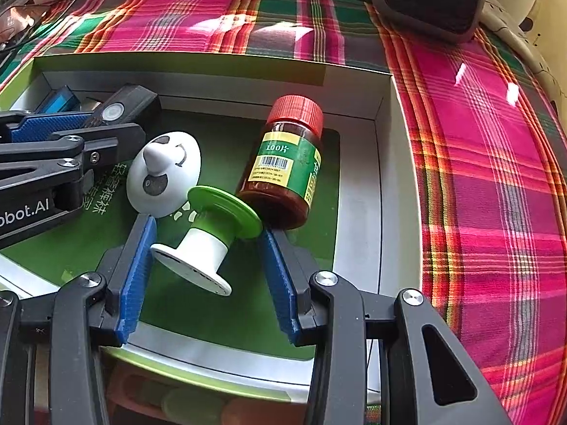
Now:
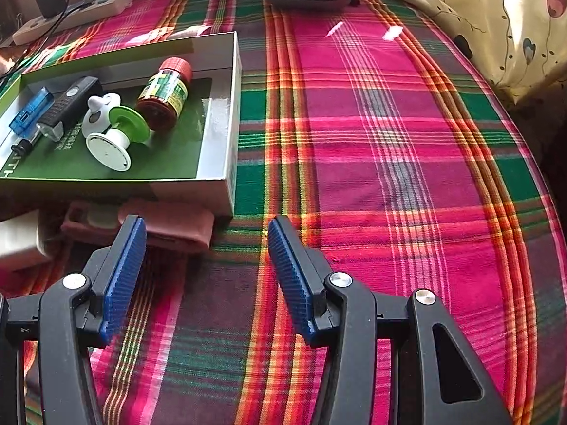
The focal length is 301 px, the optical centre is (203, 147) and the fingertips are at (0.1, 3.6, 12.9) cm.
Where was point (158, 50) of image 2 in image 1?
[260, 67]
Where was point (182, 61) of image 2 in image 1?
[308, 101]
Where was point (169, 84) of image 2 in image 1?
[302, 161]
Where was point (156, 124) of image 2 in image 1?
[267, 219]
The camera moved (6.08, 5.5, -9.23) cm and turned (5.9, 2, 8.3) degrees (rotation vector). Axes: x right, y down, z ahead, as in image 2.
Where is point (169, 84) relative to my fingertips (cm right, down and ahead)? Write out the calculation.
Match in image 1: (302, 161)
Lens distortion: small
With the camera's turn undone = (302, 161) rotated by (-5.9, -2, -8.3) degrees = (294, 178)
Parallax in x = 294 − 169 = 125 px
Pixels from centre = 294 − 203 = 91 px
Depth = (focal length × move right − pixels from centre × move ahead) ÷ parallax = (301 × 6.08 − 91 × (-9.23)) ÷ 125 = (1830.08 − (-839.93)) ÷ 125 = 2670.01 ÷ 125 = 21.4 cm
Right of the camera = (x − centre x) × depth ÷ focal length = (169 − 203) × 21.4 ÷ 301 = -2.4 cm
Down from the camera = (y − centre y) × depth ÷ focal length = (84 − 147) × 21.4 ÷ 301 = -4.5 cm
From the fingertips = (right, down, depth) − fingertips = (-2.4, -4.5, 21.4) − (0.1, 3.6, 12.9) = (-2.5, -8.1, 8.5) cm
Between the fingers? no
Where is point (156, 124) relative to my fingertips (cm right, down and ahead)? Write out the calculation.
Match in image 1: (267, 219)
Lens distortion: small
With the camera's turn undone = (267, 219) rotated by (-5.9, -2, -8.3) degrees = (270, 242)
Parallax in y = 242 − 124 = 118 px
Pixels from centre = 242 − 147 = 95 px
Depth = (focal length × move down − pixels from centre × move ahead) ÷ parallax = (301 × 5.5 − 95 × (-9.23)) ÷ 118 = (1655.5 − (-876.85)) ÷ 118 = 2532.35 ÷ 118 = 21.5 cm
Right of the camera = (x − centre x) × depth ÷ focal length = (156 − 203) × 21.5 ÷ 301 = -3.4 cm
Down from the camera = (y − centre y) × depth ÷ focal length = (124 − 147) × 21.5 ÷ 301 = -1.6 cm
From the fingertips = (right, down, depth) − fingertips = (-3.4, -1.6, 21.5) − (0.1, 3.6, 12.9) = (-3.5, -5.2, 8.6) cm
Between the fingers? no
